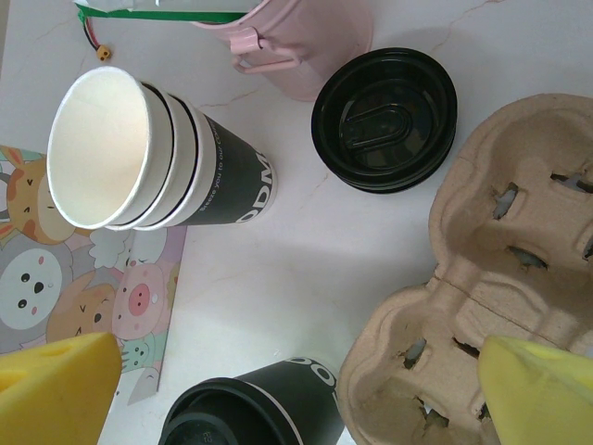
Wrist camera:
> Which side of the photo, bottom or top, should a crop start from so that the brown cardboard carrier disappears before the black lid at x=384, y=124?
Bottom
> On a slide of this picture viewed from its printed side, which way from the brown cardboard carrier is the black lid, right or left?
Left
> Split the photo with one vertical cut so the black lid and the brown cardboard carrier land in different parts: is the black lid in the right or left part?
Left
> A curtain is lowered over the photo from its top edge. Which of the brown cardboard carrier or the black lid gets covered first?
The black lid
